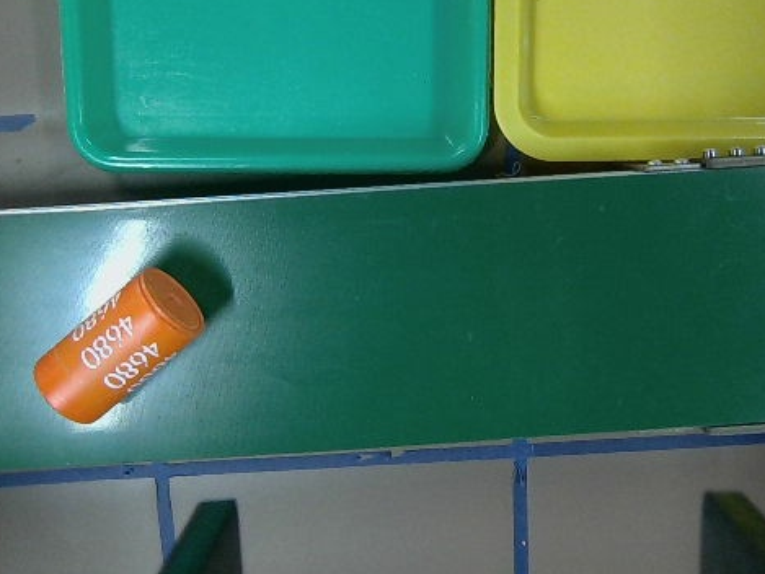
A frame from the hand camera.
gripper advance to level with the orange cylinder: 241 millimetres
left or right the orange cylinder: left
